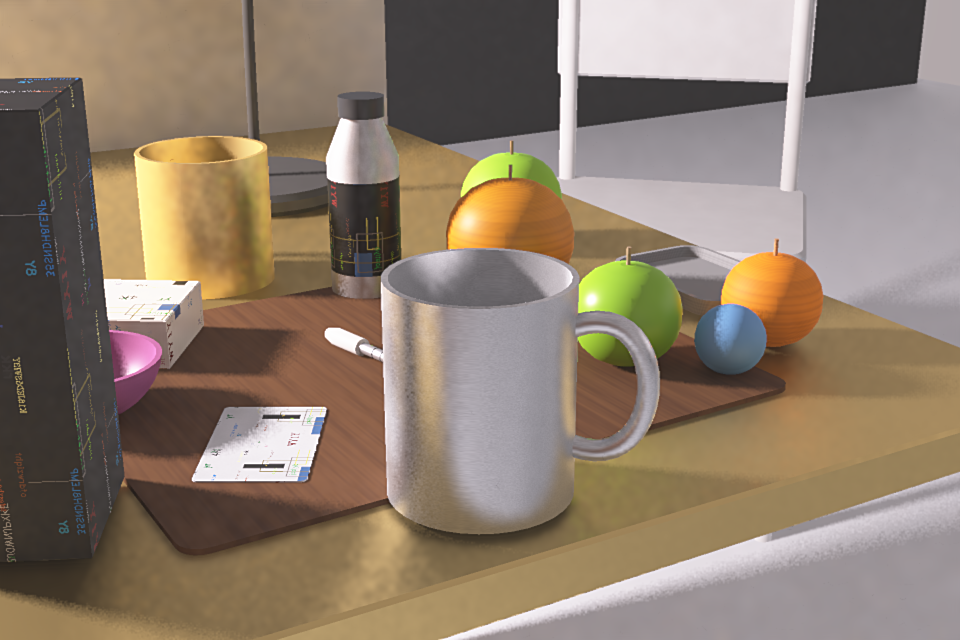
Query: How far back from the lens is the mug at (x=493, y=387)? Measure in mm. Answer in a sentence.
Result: Looking through the camera, the mug at (x=493, y=387) is about 533 mm away.
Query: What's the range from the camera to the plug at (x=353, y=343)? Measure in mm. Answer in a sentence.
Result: Measured from the camera, the plug at (x=353, y=343) is 751 mm away.
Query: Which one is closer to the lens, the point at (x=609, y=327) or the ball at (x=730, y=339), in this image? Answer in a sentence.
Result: For the point at (x=609, y=327) versus the ball at (x=730, y=339), closer to the camera is the point at (x=609, y=327).
